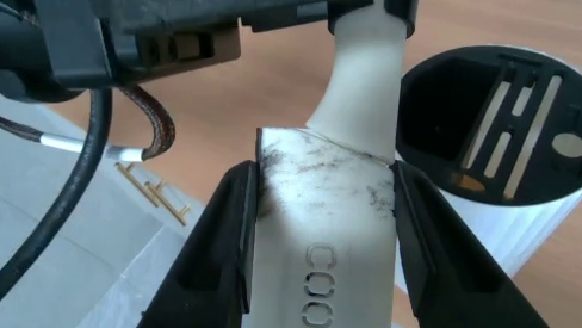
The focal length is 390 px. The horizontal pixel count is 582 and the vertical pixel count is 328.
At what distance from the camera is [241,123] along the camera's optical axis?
0.607m

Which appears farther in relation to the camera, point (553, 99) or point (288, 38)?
point (288, 38)

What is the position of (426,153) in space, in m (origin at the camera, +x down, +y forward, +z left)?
(-0.007, 0.272, -0.094)

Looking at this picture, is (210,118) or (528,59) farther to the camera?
(210,118)

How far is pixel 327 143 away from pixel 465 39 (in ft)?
1.926

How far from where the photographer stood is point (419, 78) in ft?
0.938

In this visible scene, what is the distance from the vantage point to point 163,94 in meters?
0.690

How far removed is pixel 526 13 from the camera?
63.5cm

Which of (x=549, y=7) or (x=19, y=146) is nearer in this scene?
(x=549, y=7)

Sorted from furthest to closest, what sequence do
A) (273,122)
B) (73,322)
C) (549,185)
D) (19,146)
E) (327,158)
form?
(73,322)
(19,146)
(273,122)
(549,185)
(327,158)

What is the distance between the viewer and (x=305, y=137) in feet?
0.428

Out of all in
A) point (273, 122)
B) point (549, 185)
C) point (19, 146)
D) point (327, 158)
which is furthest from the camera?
point (19, 146)

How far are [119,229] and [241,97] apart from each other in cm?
78.4

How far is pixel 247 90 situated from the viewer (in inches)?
25.72

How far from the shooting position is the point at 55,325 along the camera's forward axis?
3.810 ft

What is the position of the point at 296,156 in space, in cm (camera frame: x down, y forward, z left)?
(-0.2, 12.9, -0.2)

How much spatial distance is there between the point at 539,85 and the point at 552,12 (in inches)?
17.97

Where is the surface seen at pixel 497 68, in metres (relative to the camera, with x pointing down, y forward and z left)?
(-0.070, 0.289, -0.153)

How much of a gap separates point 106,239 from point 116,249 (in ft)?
0.204

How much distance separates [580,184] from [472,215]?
67 millimetres

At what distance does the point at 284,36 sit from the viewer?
2.377 feet

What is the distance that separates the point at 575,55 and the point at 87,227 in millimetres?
1186

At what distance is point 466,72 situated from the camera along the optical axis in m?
0.294
